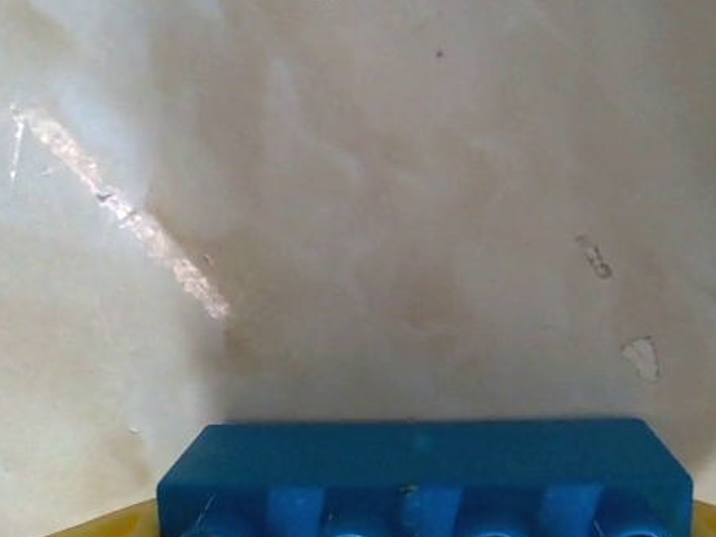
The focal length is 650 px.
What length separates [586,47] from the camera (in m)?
0.084

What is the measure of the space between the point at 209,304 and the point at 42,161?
0.100 feet

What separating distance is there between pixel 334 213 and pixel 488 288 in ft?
0.078

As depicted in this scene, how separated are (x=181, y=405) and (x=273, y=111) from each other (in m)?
0.045

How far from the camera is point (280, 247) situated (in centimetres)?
9.3

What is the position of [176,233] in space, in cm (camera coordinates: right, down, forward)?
(-2.6, -0.5, 9.4)

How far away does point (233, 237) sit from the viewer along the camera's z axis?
9.3 cm

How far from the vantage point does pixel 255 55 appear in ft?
0.293

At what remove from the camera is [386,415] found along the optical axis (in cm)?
9.4

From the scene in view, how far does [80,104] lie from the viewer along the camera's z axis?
0.093 meters

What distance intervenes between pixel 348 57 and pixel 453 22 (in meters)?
0.015

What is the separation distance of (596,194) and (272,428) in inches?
2.22

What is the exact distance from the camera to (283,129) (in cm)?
9.0

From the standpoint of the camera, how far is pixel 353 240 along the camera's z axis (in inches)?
3.60

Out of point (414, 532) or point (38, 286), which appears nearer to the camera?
point (414, 532)

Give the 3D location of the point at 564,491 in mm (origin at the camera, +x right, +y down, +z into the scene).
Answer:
(24, 26, 74)

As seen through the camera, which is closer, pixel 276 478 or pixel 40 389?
pixel 276 478

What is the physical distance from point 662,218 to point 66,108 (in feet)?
0.274

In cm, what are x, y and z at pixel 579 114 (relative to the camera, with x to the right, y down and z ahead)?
(3.0, -2.1, 8.6)

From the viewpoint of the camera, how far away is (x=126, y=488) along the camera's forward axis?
0.101 meters
